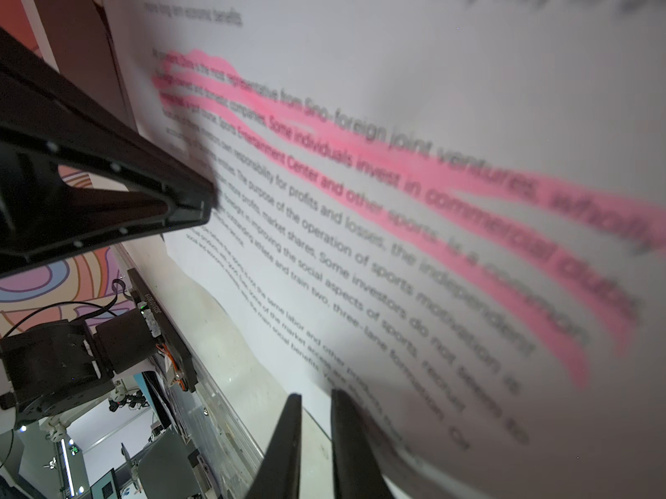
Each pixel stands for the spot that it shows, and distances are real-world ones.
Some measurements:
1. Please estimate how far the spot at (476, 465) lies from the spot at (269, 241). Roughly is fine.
Approximately 8 cm.
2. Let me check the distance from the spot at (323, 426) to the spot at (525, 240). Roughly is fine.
Approximately 11 cm.
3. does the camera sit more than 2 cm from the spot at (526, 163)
Yes.
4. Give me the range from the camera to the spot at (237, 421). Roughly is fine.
Approximately 24 cm.
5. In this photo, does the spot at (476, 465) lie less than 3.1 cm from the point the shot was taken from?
No.
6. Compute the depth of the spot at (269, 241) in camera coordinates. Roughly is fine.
Approximately 9 cm.
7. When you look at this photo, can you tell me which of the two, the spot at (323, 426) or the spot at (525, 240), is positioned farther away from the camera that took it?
The spot at (323, 426).
